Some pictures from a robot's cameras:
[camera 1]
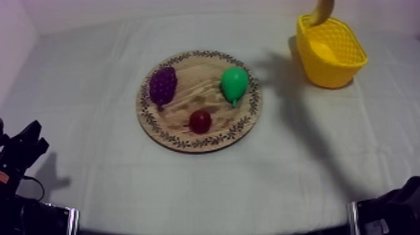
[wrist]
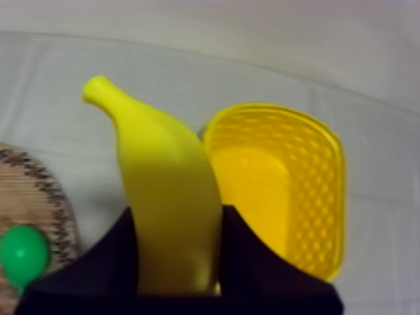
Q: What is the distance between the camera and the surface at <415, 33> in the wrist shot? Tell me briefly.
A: Roughly 16.4 inches.
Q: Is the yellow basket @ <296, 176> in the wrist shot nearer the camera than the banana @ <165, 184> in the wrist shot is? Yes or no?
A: No.
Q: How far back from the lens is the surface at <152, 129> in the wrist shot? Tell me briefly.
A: 4.8 inches from the camera.
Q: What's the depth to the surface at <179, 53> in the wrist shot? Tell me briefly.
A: Maybe 19.7 inches.
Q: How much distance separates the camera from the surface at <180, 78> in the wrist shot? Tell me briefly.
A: The surface at <180, 78> in the wrist shot sits about 19.2 inches away.
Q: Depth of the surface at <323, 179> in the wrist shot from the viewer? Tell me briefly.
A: Somewhere near 15.9 inches.
